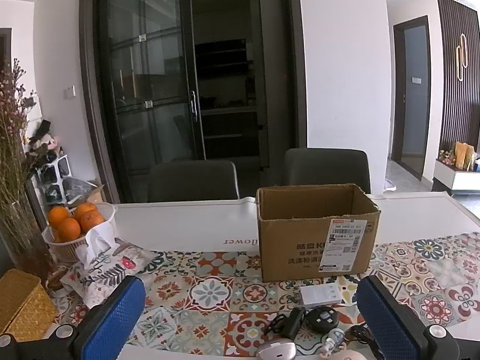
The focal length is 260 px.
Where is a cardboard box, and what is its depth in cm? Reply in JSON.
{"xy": [298, 246], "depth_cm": 47.0}
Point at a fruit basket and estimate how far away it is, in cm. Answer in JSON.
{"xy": [62, 249], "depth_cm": 56.0}
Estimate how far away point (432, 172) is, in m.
2.470
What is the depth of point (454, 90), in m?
1.943
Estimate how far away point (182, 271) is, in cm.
56.9
